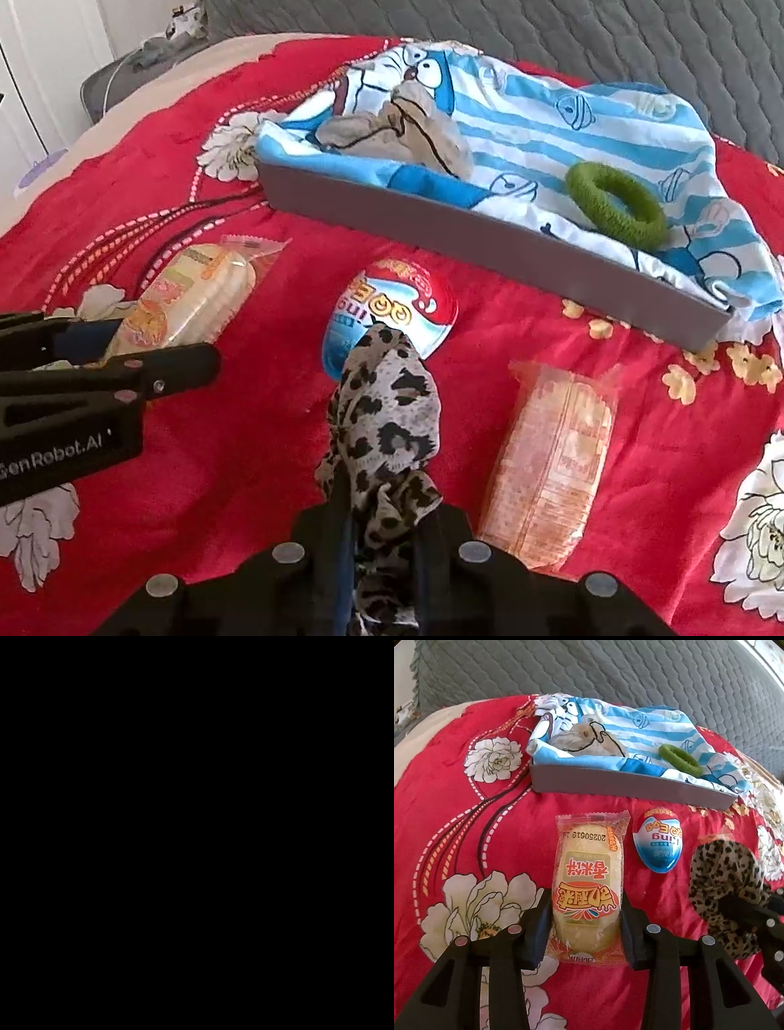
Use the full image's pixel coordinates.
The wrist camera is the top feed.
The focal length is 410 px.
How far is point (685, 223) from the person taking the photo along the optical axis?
223 millimetres

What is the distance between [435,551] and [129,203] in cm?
32.3

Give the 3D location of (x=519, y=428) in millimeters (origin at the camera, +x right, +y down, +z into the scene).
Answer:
(49, 41, 147)

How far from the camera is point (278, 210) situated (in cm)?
27.2

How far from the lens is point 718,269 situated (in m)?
0.175

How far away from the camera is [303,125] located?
0.889 ft

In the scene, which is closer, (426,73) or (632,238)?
(632,238)

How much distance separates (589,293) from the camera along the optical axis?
204mm

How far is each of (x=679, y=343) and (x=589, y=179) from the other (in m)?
0.122

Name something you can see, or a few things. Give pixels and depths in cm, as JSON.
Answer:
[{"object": "packet", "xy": [199, 294], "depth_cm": 15.7}, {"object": "leopard-print scrunchie", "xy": [387, 421], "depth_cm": 9.1}]

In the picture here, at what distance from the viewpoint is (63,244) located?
0.245m

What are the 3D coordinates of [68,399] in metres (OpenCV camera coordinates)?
(-0.085, 0.019, 0.083)

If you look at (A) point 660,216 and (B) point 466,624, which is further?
(A) point 660,216

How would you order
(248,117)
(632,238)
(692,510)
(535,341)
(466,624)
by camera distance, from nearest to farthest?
(466,624) → (692,510) → (535,341) → (632,238) → (248,117)

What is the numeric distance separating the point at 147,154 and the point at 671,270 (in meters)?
0.402

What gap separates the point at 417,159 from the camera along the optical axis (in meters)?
0.253

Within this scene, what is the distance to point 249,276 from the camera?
17.6 cm

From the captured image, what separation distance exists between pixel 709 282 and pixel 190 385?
242mm
